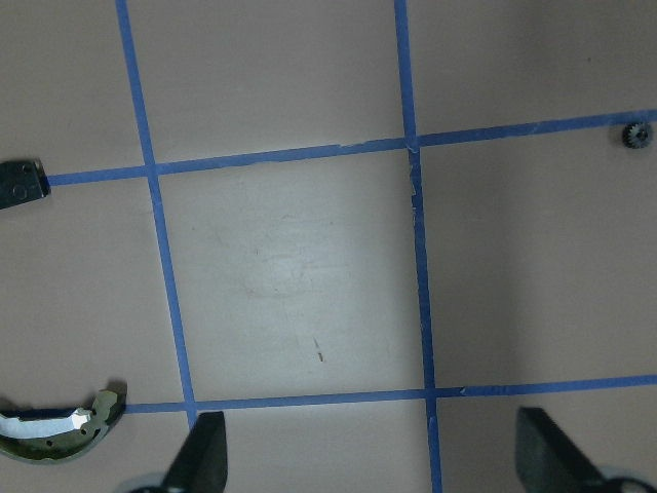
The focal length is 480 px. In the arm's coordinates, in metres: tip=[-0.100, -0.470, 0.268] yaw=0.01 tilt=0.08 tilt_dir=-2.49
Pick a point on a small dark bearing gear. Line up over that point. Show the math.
Small dark bearing gear: at (638, 134)
Going straight down, the gripper lands at: (367, 260)
Offset right in the image ≈ 0.226 m
Offset up in the image ≈ 0.108 m
Image right, in the arm's axes = (cos(yaw), sin(yaw)) = (cos(0.01), sin(0.01)) = (1.000, 0.010)
Image up, in the arm's axes = (-sin(yaw), cos(yaw)) = (-0.010, 1.000)
Move = offset right * image right + offset up * image up = 0.226 * (1.000, 0.010) + 0.108 * (-0.010, 1.000) = (0.225, 0.110) m
Target = tip + move = (-0.100, -0.470) + (0.225, 0.110) = (0.125, -0.360) m
Distance to move = sqrt(0.225^2 + 0.110^2) = 0.250 m
Lined up already (within 0.02 m)? 0.250 >= 0.02, so no
